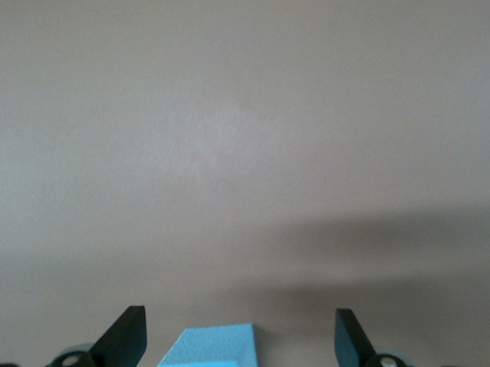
The separation between the fingertips and the block measures 81 mm.
